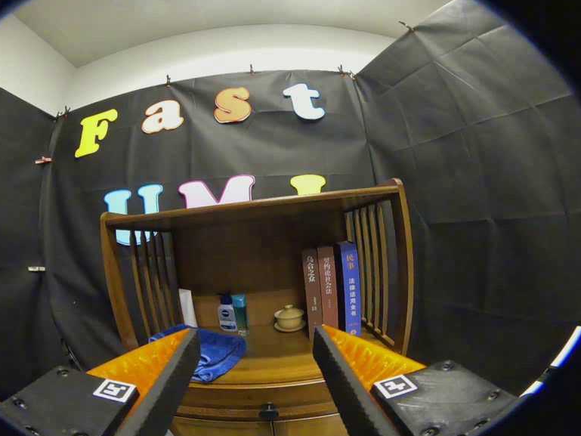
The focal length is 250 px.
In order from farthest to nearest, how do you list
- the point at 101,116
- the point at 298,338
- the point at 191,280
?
1. the point at 101,116
2. the point at 191,280
3. the point at 298,338

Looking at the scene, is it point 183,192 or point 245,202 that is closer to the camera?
point 245,202

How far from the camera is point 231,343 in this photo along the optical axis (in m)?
0.467

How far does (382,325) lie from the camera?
482 mm

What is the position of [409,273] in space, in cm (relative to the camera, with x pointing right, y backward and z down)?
(21.4, -39.5, 10.8)

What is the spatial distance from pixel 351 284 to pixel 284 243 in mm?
260

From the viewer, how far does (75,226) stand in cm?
88.5

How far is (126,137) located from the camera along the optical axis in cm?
101.2

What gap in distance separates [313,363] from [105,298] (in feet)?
3.570

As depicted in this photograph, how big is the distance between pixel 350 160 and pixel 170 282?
40.49 inches

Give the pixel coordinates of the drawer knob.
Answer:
(268,412)

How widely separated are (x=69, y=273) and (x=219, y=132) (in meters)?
1.150

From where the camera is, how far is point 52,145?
89.2 cm

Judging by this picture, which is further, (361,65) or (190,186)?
(361,65)

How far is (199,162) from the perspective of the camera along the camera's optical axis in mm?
1068

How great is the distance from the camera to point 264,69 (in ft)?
4.278

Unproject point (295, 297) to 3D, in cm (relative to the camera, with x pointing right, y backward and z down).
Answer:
(2.1, -71.3, 27.3)

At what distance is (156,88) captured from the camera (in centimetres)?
110.3
